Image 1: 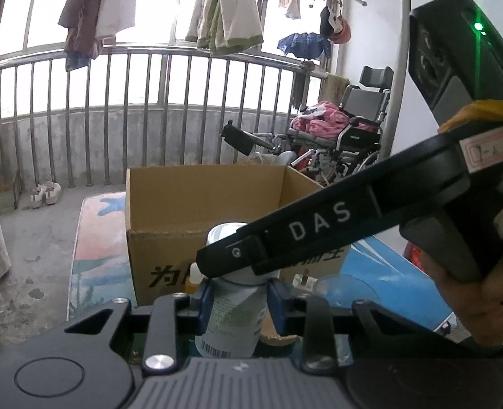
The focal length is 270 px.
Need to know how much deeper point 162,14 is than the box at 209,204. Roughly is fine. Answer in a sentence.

Along the optical axis, point 162,14 is offset behind the box at 209,204 by 4 feet.

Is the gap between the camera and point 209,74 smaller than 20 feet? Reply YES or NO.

YES

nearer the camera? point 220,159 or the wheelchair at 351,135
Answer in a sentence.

Measured from the camera, the closer of point 220,159 and the wheelchair at 351,135 is the wheelchair at 351,135.

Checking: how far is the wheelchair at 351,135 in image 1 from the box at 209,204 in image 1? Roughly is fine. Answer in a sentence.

The distance separating the wheelchair at 351,135 in image 1 and the box at 209,204 in image 1 is roughly 4 feet.

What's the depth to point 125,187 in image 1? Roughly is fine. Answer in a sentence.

Relative to the camera, point 125,187 in image 1 sits at a depth of 6 feet.

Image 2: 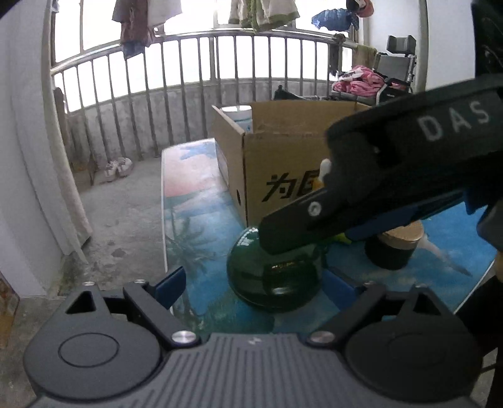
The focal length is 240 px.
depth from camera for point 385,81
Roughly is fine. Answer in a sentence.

The range from the camera to point 385,81 is 4 feet.

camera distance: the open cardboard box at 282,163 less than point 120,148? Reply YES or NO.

YES

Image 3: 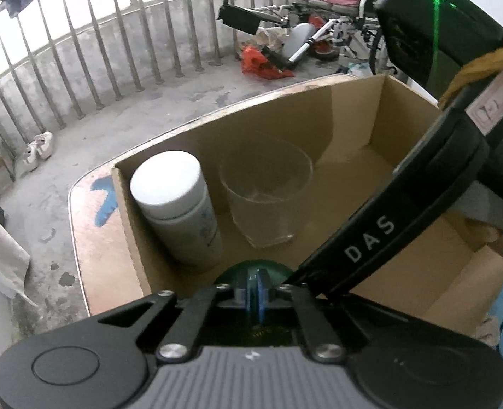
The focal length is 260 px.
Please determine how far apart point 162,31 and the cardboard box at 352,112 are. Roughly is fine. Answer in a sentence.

The straight-line distance between point 162,31 and the cardboard box at 352,112 is 5 feet.

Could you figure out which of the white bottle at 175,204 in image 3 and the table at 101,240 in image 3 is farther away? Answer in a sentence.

Looking at the white bottle at 175,204 in image 3 and the table at 101,240 in image 3, the one further back is the table.

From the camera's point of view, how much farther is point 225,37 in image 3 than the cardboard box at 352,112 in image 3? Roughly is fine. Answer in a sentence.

Along the optical axis, point 225,37 in image 3 lies beyond the cardboard box at 352,112 in image 3 by 4 feet.

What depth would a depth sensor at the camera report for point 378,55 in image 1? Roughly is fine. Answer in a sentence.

The range from the camera to point 378,55 in image 1 is 6 feet.

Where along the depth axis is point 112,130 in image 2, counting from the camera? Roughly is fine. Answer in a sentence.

Measured from the camera, point 112,130 in image 2 is 5 feet away.

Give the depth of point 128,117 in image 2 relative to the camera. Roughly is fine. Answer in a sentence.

The range from the camera to point 128,117 in image 2 is 5 feet.

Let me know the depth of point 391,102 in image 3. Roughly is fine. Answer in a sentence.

The depth of point 391,102 in image 3 is 1 foot.

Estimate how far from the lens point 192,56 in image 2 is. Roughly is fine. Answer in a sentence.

Point 192,56 in image 2 sits 5 feet from the camera.

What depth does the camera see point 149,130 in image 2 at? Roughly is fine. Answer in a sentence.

Relative to the camera, point 149,130 in image 2 sits at a depth of 6 feet.

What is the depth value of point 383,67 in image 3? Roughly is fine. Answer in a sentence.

The z-distance from the camera to point 383,67 in image 3 is 4 feet.

